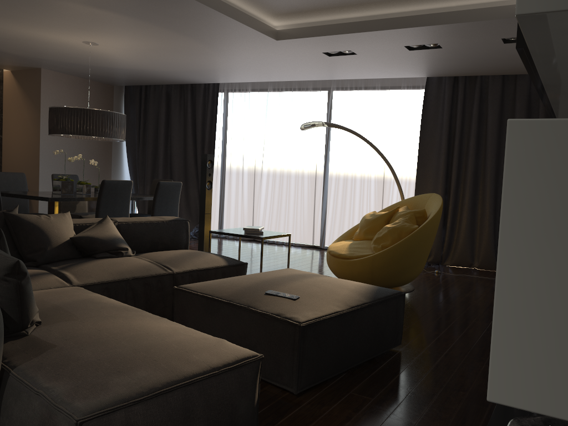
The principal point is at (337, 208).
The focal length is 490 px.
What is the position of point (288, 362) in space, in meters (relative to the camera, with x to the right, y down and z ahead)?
(-0.25, 0.76, 2.41)

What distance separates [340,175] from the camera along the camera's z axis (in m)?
7.40

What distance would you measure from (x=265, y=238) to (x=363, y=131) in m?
3.54

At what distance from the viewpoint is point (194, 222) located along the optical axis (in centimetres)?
830

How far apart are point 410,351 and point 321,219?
4.49 meters

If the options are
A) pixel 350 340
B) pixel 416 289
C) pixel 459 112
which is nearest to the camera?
pixel 350 340

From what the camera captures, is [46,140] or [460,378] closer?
[460,378]

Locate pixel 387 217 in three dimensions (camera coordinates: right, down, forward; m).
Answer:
(0.53, 0.10, 5.21)

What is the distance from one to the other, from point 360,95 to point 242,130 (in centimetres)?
212

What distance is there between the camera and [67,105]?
768 cm

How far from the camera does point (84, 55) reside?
6270 mm

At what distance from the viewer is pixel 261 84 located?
7.88 meters

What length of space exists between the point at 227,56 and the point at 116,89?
3.65m

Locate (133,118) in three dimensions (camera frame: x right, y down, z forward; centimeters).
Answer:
(-365, -160, 874)

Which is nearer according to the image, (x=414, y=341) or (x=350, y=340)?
(x=350, y=340)

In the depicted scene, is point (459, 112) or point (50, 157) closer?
point (459, 112)

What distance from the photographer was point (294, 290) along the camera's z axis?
9.30ft

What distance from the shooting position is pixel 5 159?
25.3 ft

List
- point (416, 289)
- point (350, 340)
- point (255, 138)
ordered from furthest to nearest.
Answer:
point (255, 138) > point (416, 289) > point (350, 340)

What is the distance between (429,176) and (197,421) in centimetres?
536

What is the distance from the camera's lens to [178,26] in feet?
15.7

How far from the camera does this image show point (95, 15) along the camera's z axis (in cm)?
457

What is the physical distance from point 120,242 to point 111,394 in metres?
2.30
